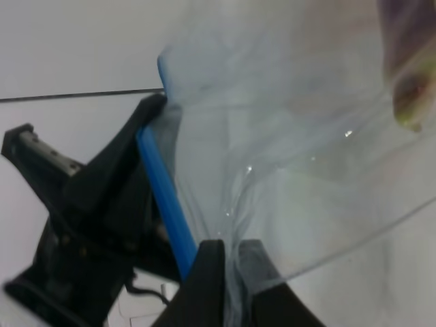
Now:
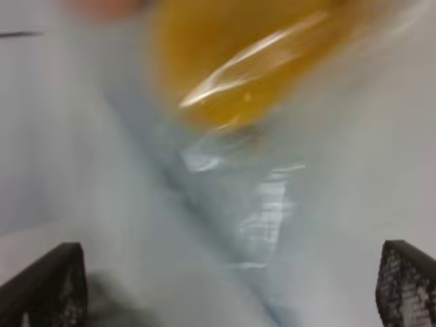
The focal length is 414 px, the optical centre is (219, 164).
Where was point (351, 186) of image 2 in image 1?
out of view
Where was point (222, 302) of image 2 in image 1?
out of view
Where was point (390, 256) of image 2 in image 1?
on the gripper
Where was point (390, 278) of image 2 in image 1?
on the gripper
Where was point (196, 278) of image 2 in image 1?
out of view
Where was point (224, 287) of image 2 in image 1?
out of view
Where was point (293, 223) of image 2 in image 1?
out of view
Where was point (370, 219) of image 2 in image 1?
out of view
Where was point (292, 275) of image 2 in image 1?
out of view
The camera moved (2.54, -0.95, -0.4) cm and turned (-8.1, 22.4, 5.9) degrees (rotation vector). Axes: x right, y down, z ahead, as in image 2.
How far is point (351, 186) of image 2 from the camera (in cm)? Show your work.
Match in image 1: out of view, so can't triangulate
Estimated depth: about 19.6 cm
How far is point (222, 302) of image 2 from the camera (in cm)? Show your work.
Match in image 1: out of view, so can't triangulate
Estimated depth: about 32.4 cm
